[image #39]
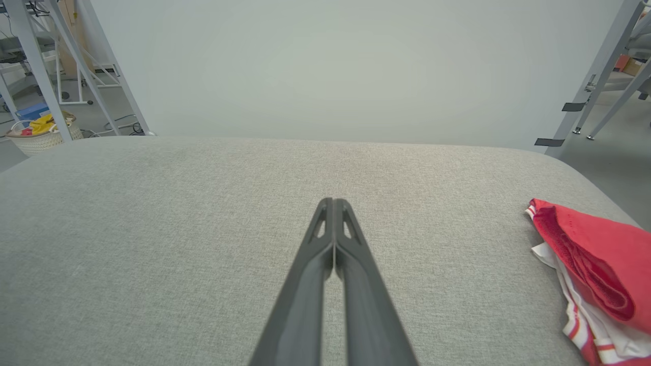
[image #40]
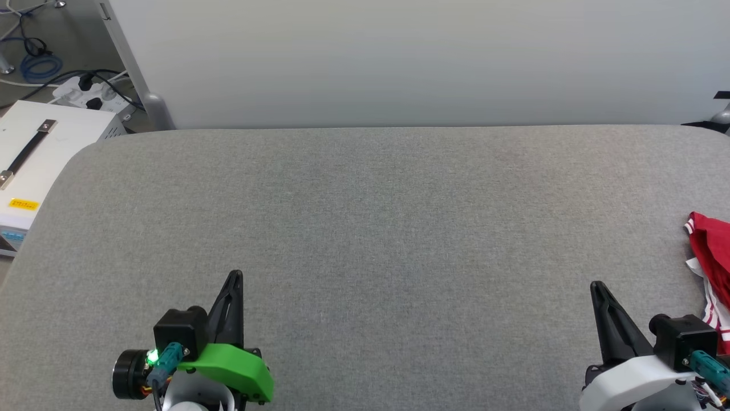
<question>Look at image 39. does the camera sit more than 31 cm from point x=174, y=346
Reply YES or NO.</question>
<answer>NO.</answer>
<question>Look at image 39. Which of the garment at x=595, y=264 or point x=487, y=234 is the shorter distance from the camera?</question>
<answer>The garment at x=595, y=264.</answer>
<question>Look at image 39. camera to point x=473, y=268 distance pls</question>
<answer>Roughly 24 cm.</answer>
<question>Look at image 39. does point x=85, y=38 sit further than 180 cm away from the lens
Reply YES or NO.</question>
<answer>YES.</answer>
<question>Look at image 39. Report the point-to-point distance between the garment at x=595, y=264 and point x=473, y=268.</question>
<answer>Roughly 10 cm.</answer>
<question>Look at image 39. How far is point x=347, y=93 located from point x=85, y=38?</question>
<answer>Roughly 330 cm.</answer>
